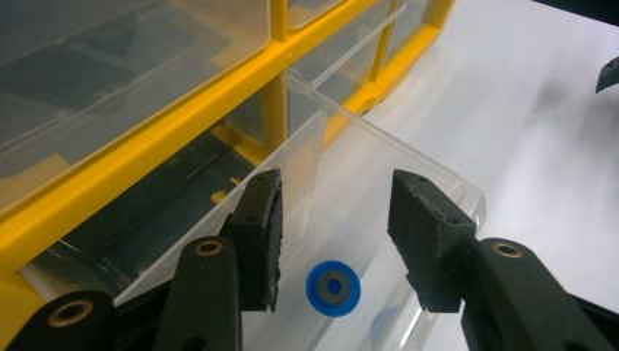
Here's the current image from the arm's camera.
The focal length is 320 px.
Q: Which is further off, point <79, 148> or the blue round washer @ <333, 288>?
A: The blue round washer @ <333, 288> is more distant.
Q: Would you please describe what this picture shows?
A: A black two-fingered gripper is held over an open clear drawer with a blue and grey ring inside, next to a yellow-framed drawer unit.
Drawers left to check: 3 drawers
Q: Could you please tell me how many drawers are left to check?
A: There are 3 drawers left to check.
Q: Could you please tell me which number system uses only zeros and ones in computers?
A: The binary system
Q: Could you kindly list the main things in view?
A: Gripper fingers, clear drawers, yellow frame, ringed disc, white surface
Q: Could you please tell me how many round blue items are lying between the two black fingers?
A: There is one.
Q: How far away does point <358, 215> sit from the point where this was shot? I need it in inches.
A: Somewhere near 9.1 inches.
